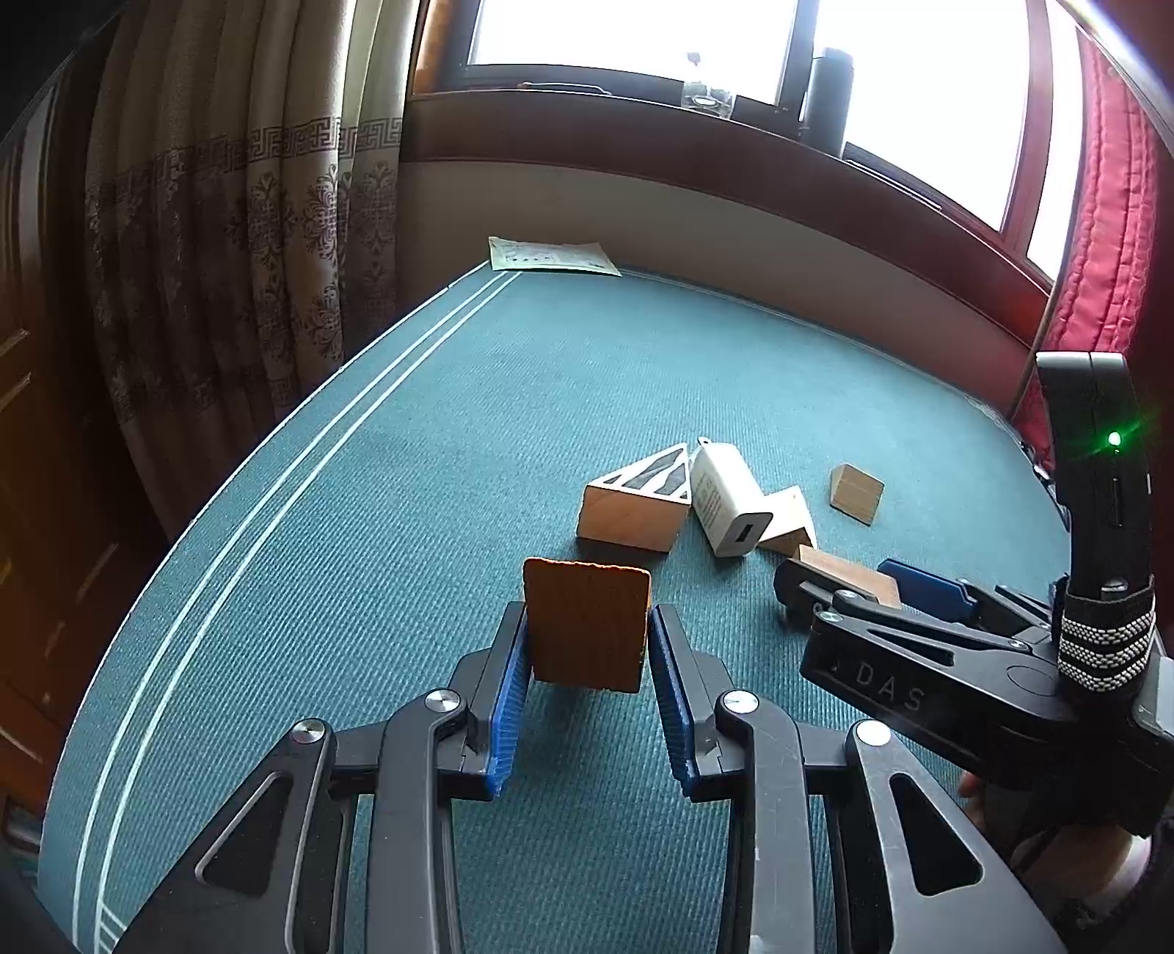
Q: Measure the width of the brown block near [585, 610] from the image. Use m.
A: 0.029 metres.
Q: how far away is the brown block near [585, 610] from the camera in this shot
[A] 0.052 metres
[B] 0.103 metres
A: [B] 0.103 metres
